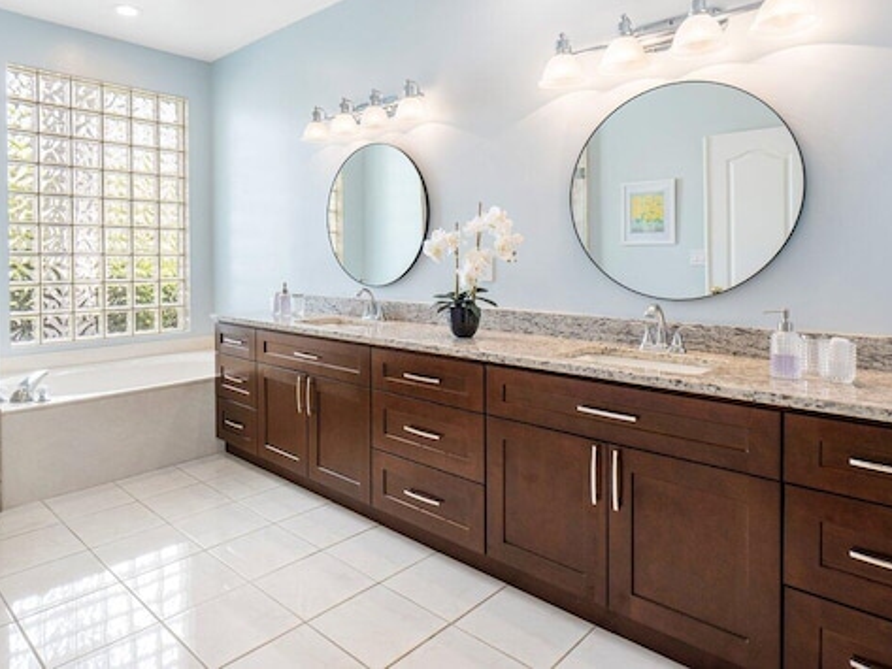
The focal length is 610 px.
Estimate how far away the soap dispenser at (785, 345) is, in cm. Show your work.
Edges: (787, 309), (787, 381)
Physical size: about 20.8 cm
Size in pixels = 381 - 309 = 72 px
Depth = focal length * physical size / size in pixels = 610 * 20.8 / 72 = 176.2 cm
